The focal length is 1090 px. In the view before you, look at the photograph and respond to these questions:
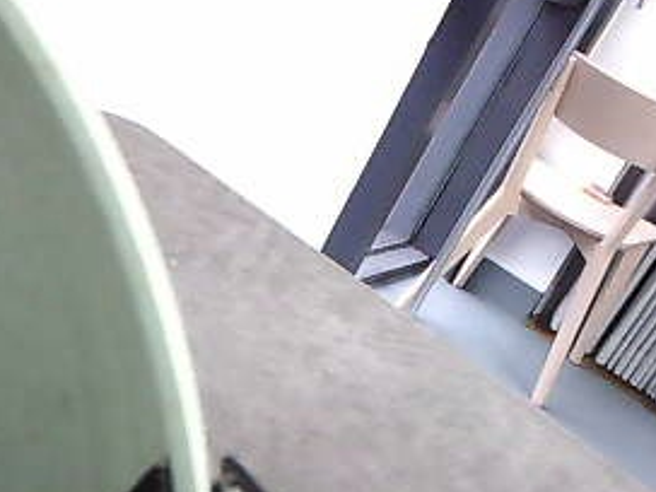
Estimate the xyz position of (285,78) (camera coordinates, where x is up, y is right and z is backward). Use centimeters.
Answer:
(19.0, -4.8, -124.7)

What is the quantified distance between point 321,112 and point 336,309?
57.0 centimetres

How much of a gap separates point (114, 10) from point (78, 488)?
83.0 cm

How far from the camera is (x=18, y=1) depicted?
11.5 cm

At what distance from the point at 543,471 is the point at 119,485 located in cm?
66.4

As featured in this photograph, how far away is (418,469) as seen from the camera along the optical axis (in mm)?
688

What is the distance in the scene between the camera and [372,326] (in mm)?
851

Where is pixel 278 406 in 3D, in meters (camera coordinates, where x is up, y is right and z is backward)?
(-0.099, -0.030, -0.672)

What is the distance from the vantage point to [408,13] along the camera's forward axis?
1.429 m

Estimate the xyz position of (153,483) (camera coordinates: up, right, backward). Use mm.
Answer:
(-26, -19, -119)

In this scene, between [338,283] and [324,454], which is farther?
[338,283]

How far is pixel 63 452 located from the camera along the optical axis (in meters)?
0.144

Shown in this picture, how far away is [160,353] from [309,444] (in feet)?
1.793

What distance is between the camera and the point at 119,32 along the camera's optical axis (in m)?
0.947

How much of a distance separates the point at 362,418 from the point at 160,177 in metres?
0.308

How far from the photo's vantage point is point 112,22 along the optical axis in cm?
93.1

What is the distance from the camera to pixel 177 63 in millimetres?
1045

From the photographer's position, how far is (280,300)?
0.810 meters

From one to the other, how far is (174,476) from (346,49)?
1241 millimetres
